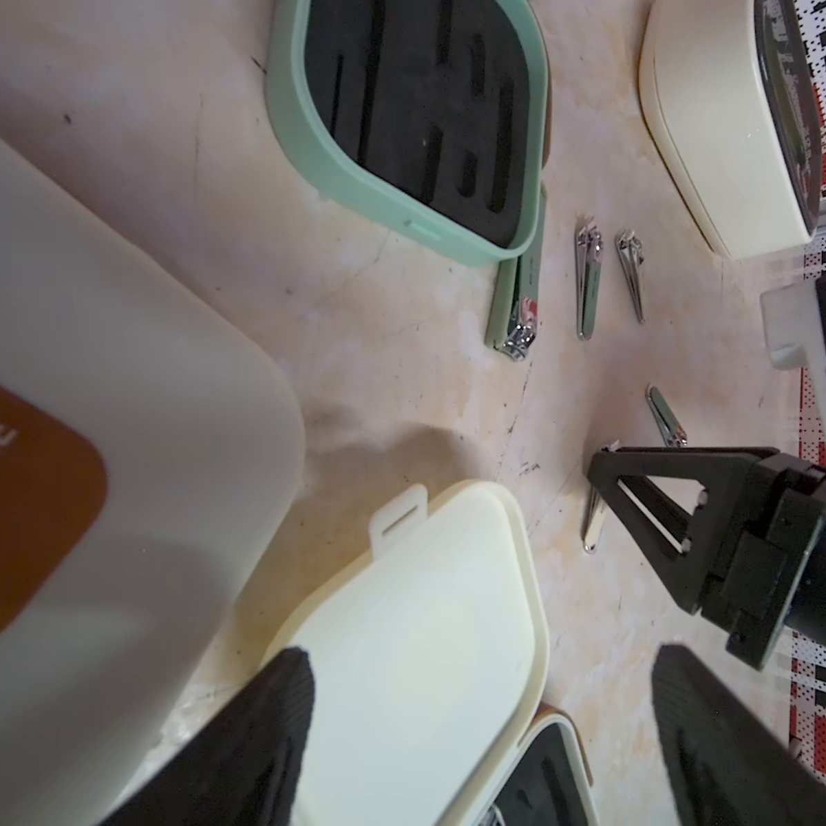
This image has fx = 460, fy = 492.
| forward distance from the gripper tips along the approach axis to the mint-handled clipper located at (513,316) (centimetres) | 12.6 |
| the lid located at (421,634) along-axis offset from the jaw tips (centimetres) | 5.0 |
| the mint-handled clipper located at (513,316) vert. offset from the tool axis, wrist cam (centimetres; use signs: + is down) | -3.3 |
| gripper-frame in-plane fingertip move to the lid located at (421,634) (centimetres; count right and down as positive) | -2.0, 5.2 |
